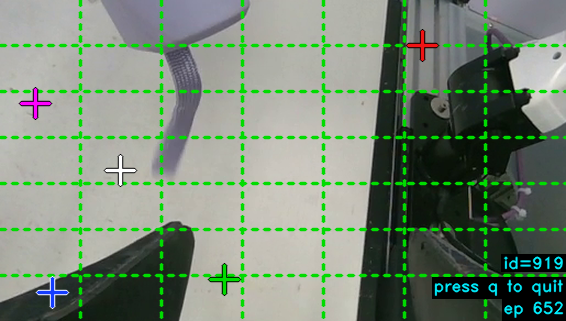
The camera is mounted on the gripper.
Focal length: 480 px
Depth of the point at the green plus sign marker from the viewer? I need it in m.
Looking through the camera, the point at the green plus sign marker is about 0.395 m away.
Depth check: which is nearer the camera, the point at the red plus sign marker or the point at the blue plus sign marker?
Between the point at the red plus sign marker and the point at the blue plus sign marker, the one closer to the camera is the point at the blue plus sign marker.
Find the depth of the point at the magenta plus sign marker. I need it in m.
The depth at the point at the magenta plus sign marker is 0.425 m.
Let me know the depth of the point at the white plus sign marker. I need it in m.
The distance from the camera to the point at the white plus sign marker comes out to 0.416 m.
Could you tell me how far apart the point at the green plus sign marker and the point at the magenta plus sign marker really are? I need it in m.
Taking depth into account, the point at the green plus sign marker and the point at the magenta plus sign marker are 0.223 m apart.
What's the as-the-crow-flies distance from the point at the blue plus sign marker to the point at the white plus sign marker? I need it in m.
The point at the blue plus sign marker and the point at the white plus sign marker sit about 0.340 m from each other.
